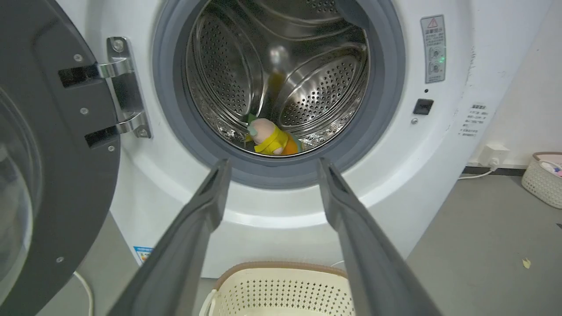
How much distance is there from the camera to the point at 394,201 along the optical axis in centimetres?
38.5

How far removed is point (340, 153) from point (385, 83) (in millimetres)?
127

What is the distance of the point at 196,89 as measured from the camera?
1.312ft

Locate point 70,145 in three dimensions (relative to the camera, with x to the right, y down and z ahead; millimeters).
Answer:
(-255, -25, 253)

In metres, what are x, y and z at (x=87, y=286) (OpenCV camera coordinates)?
(-0.487, 0.304, 0.519)

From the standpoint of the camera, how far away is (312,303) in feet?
1.60

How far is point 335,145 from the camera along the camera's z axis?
0.40m

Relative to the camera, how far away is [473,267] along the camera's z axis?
0.63m

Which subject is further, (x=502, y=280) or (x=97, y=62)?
(x=502, y=280)

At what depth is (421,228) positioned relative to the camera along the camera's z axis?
42.3cm

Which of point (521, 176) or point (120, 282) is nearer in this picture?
point (120, 282)

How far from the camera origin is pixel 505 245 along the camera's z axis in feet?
2.27

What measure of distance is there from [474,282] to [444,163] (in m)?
0.52

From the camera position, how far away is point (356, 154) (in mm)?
356

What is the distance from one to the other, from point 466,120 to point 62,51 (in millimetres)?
513

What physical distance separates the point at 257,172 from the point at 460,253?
0.72 meters

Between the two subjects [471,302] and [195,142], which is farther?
[471,302]

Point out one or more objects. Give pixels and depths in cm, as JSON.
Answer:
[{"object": "doll", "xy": [268, 135], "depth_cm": 52.4}]
